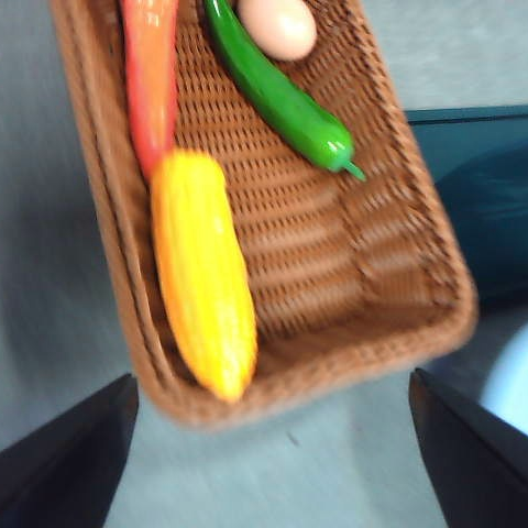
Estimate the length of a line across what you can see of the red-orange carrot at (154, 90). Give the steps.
Real size ≈ 2.9 cm
Edges: (127, 90), (176, 90)
Apparent size = 176 − 127 = 49 px
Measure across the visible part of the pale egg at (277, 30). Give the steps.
Real size ≈ 4.8 cm
Edges: (249, 30), (316, 30)
Apparent size = 316 − 249 = 67 px
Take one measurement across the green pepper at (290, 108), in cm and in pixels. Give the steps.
Real size ≈ 14.6 cm
Edges: (209, 22), (357, 179)
Apparent size = √((357 − 209)² + (179 − 22)²) = 216 px
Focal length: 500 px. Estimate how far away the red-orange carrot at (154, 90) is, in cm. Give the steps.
Depth = focal length × real size ÷ apparent size = 500 × 2.9 ÷ 49 = 29.6 cm
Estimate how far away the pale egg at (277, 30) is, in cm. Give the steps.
Depth = focal length × real size ÷ apparent size = 500 × 4.8 ÷ 67 = 35.8 cm
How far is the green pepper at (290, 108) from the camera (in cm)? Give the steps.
Depth = focal length × real size ÷ apparent size = 500 × 14.6 ÷ 216 = 33.8 cm
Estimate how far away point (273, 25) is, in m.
0.341
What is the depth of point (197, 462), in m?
0.283
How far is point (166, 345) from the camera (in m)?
0.237
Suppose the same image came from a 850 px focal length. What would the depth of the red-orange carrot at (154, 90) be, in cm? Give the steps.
Depth = focal length × real size ÷ apparent size = 850 × 2.9 ÷ 49 = 50.3 cm
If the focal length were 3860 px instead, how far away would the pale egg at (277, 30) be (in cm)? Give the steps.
Depth = focal length × real size ÷ apparent size = 3860 × 4.8 ÷ 67 = 276.5 cm
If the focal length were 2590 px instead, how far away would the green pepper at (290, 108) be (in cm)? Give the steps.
Depth = focal length × real size ÷ apparent size = 2590 × 14.6 ÷ 216 = 175.1 cm
